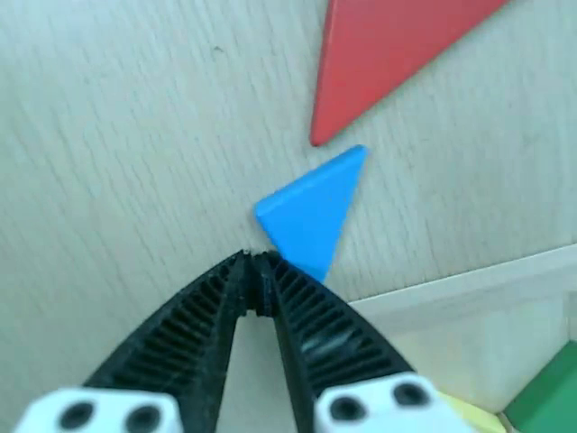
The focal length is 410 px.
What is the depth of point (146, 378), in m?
0.083
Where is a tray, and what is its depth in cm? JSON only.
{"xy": [505, 271], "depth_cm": 12.5}
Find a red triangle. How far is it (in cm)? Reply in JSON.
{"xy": [387, 54], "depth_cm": 10.2}
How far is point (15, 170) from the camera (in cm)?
11.2
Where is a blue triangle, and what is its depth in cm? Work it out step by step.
Location: (311, 212)
Edge pixels: (275, 191), (346, 215)
Span in pixels = √((346 − 275)² + (215 − 191)²) = 75 px
Physical span ≈ 2.1 cm
Depth = focal length × physical span ÷ span in pixels = 410 × 2.1 ÷ 75 = 11.5 cm
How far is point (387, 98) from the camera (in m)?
0.110
